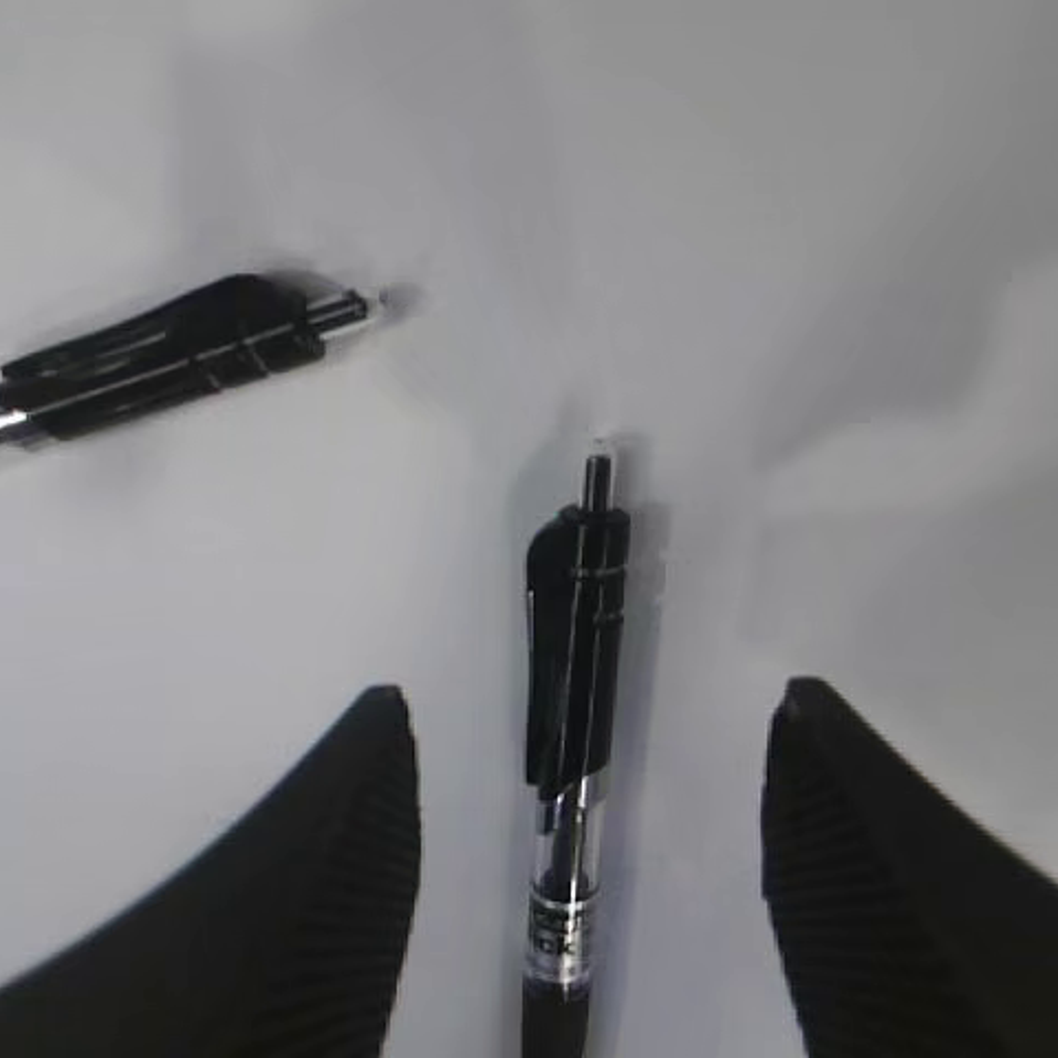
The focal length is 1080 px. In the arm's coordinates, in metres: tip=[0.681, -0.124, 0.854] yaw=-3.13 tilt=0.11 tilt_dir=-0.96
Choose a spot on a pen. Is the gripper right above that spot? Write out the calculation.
Pen: at (576, 563)
Where the gripper would land: (595, 553)
Error right in the image ≈ -0.003 m
Error up in the image ≈ -0.001 m
Image right, in the arm's axes = (cos(yaw), sin(yaw)) = (cos(-3.13), sin(-3.13)) = (-1.000, -0.012)
Image up, in the arm's axes = (-sin(yaw), cos(yaw)) = (0.012, -1.000)
Move = error right · image right + error up · image up = -0.003 · (-1.000, -0.012) + (-0.001) · (0.012, -1.000) = (0.003, 0.001) m
Goal = tip + move = (0.681, -0.124) + (0.003, 0.001) = (0.684, -0.123) m
Length of the move = √(0.003² + 0.001²) = 0.003 m
Lined up (within 0.02 m)? 0.003 < 0.02, so yes
